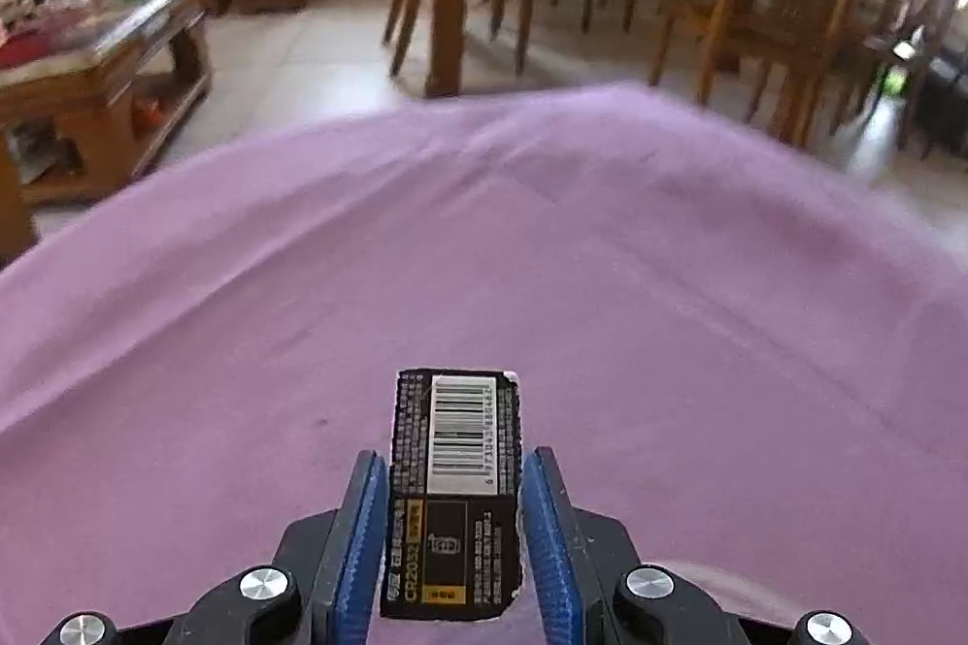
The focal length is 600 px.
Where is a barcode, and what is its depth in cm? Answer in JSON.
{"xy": [461, 449], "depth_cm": 12.4}
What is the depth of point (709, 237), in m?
0.242
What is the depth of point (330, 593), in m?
0.077
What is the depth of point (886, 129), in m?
2.122
